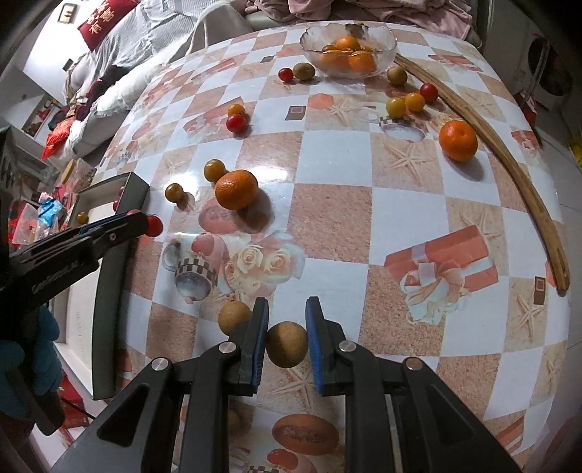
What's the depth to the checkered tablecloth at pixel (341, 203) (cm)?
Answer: Approximately 17.1 cm.
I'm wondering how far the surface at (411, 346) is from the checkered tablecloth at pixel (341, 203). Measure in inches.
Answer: Approximately 4.8 in.
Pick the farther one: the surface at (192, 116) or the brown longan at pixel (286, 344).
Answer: The surface at (192, 116).
